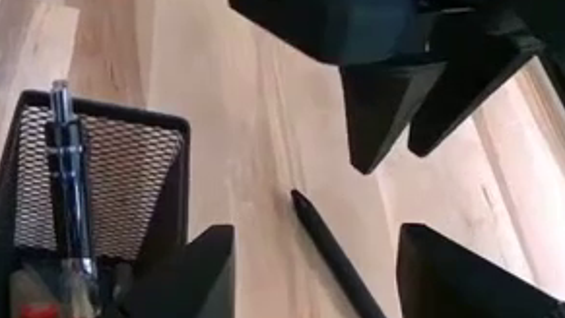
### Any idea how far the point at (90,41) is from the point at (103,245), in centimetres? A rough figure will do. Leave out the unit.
15

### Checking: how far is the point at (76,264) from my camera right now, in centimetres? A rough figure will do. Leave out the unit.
19

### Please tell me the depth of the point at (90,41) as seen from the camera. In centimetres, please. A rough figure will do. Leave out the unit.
36

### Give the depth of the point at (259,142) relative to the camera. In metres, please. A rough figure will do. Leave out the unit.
0.36

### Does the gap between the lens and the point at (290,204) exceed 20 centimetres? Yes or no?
Yes

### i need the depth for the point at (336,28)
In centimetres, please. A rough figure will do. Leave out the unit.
21

